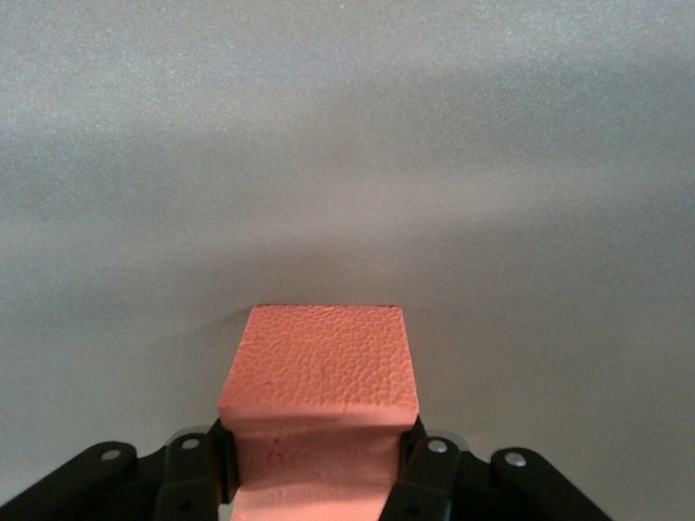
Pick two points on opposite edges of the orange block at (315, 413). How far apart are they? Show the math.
Physical size ≈ 5.7 cm
Endpoints: (219, 413), (417, 413)
Apparent size = 417 - 219 = 198 px
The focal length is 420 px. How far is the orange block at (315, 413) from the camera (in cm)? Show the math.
Distance = focal length × physical size / apparent size = 420 × 5.7 / 198 = 12.1 cm
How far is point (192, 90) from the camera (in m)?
0.137
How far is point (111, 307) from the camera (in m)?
0.166
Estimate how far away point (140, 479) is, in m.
0.106
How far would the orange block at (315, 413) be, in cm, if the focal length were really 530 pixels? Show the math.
Distance = focal length × physical size / apparent size = 530 × 5.7 / 198 = 15.3 cm
